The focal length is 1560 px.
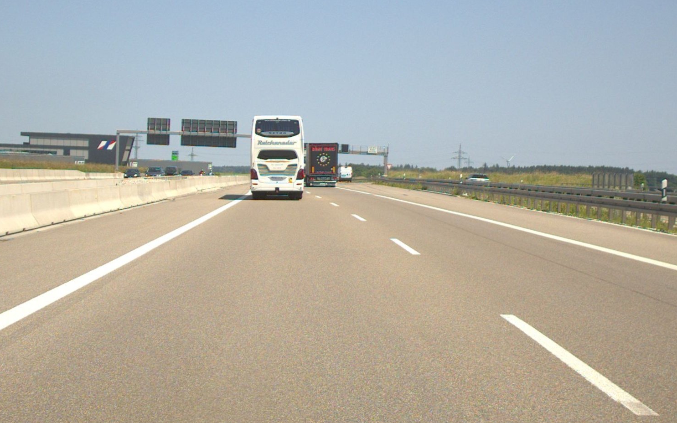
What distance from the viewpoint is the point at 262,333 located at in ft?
46.0

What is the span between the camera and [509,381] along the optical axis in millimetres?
11224

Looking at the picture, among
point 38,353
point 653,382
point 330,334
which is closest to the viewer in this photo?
point 653,382

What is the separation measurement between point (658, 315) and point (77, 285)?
23.1 ft

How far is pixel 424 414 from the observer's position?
31.5ft

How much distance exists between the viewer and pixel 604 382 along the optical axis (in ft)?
36.9

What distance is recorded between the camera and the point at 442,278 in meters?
21.5

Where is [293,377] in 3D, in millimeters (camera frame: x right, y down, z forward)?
(-323, 1187, 11253)

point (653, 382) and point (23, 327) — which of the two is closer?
point (653, 382)

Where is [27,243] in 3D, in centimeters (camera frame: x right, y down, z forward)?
(-570, 59, 2851)

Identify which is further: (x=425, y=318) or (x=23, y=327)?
(x=425, y=318)

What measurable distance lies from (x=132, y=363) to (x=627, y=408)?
12.9ft

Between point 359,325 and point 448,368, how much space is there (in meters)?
3.07

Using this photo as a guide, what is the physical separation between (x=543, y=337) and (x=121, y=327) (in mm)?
3867

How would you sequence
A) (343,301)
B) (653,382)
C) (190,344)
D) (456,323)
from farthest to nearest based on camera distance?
(343,301)
(456,323)
(190,344)
(653,382)

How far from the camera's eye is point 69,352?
12.7 metres

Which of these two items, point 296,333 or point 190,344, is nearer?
point 190,344

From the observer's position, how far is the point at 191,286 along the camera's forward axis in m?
19.4

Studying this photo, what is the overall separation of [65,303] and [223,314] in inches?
76.4

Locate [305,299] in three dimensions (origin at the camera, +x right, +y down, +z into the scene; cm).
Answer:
(-37, 100, 1789)

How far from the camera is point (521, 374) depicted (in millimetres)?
11558

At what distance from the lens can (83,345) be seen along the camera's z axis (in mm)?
13186

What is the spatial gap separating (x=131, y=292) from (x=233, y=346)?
5625 mm
